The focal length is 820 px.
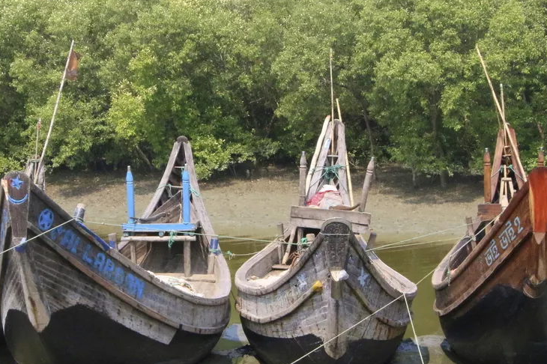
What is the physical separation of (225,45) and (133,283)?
17.5m

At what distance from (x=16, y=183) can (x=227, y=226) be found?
1426 cm

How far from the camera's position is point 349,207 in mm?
12028

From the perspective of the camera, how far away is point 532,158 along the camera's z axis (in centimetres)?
2231

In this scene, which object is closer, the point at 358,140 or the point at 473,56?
the point at 473,56

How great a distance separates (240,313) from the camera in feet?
35.2

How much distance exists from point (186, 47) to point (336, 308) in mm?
17259

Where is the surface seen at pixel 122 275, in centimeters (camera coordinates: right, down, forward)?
(-173, 107, 935)

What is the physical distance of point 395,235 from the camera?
2052 cm

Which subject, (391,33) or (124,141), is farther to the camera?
(124,141)

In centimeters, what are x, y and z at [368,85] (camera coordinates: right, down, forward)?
(280, -286, 2481)

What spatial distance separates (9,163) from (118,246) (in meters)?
15.6

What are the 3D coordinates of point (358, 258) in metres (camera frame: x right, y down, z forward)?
(0.95, 0.86, 9.32)

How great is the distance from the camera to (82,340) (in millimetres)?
9105

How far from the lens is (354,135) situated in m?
27.7

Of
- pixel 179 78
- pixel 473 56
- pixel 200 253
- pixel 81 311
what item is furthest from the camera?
pixel 179 78

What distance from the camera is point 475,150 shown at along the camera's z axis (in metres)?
23.5

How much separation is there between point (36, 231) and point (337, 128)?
7770 mm

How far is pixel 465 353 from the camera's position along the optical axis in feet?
34.8

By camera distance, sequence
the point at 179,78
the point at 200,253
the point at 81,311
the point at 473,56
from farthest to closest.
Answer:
the point at 179,78, the point at 473,56, the point at 200,253, the point at 81,311

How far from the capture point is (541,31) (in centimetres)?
2198

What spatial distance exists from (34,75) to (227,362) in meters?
17.8

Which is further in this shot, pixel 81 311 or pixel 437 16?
pixel 437 16
